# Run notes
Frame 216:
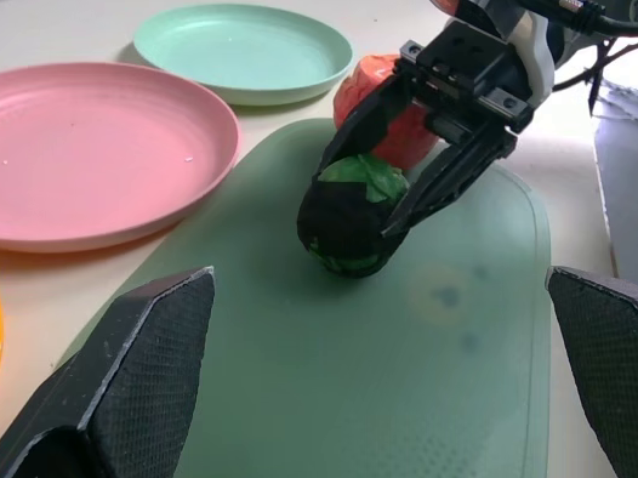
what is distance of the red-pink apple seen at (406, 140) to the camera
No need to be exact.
Approximately 30 cm.
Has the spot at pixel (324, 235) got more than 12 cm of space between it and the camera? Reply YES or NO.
YES.
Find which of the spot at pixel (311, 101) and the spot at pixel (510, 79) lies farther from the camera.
The spot at pixel (311, 101).
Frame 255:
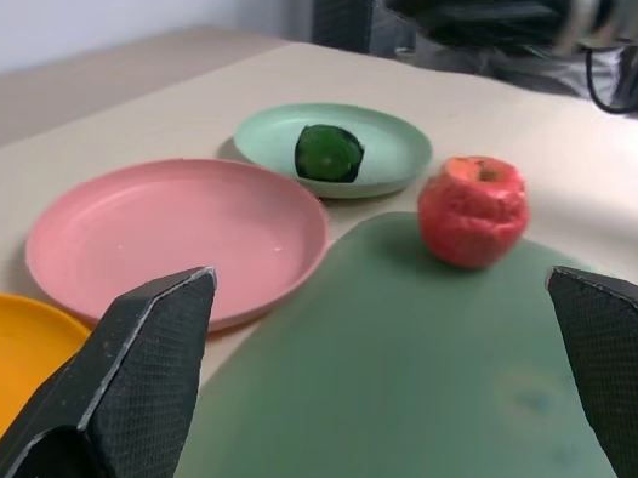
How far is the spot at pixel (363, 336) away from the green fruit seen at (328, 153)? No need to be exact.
Approximately 16 cm.
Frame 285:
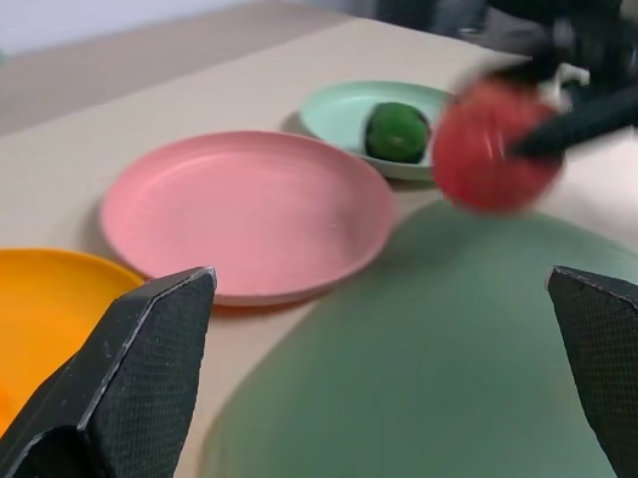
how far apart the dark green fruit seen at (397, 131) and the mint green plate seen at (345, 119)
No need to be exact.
Approximately 12 cm.
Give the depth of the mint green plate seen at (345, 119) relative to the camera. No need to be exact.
Approximately 48 cm.
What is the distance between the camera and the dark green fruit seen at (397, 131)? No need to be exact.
Approximately 37 cm.
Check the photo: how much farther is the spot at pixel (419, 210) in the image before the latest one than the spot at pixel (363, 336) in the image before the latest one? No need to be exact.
Approximately 5 cm.
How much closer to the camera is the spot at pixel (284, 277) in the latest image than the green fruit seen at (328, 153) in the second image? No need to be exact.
9 cm.
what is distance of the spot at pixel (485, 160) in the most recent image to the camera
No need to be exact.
Approximately 24 cm.
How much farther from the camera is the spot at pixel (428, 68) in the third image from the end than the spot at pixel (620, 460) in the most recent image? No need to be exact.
17 cm.
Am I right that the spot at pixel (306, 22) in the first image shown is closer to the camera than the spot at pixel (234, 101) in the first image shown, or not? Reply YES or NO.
NO.
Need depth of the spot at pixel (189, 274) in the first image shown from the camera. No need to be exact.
Approximately 9 cm.
